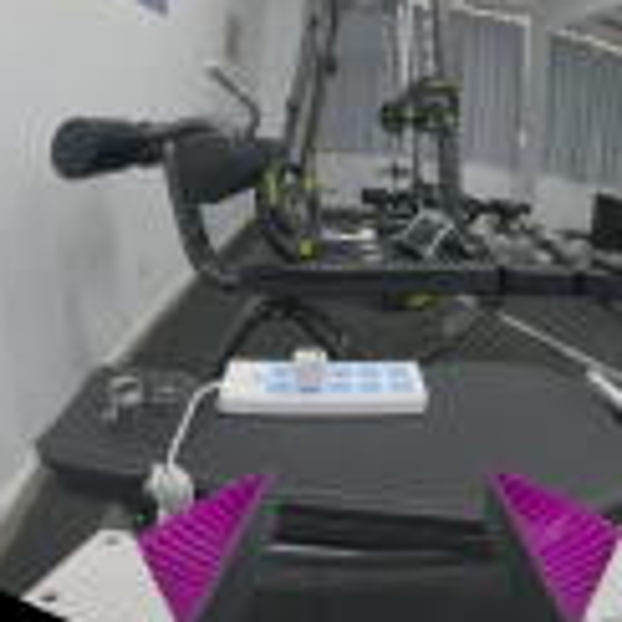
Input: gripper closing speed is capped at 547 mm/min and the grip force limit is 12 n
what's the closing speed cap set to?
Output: 547 mm/min
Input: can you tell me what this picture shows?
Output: a gripper with two magenta ridged fingers is facing a black padded bench with a white power strip on it, in a room full of gym equipment.
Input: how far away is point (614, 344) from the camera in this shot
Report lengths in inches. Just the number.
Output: 78.6
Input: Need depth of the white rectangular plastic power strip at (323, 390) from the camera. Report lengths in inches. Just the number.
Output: 25.1
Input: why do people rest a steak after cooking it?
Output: so it keeps more of its juices
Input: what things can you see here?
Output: power strip, plug, white cable, padded bench, gym machine, weight plates, curtains, gripper fingers
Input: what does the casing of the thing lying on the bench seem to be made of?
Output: white plastic
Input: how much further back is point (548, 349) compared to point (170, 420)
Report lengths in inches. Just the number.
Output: 52.1
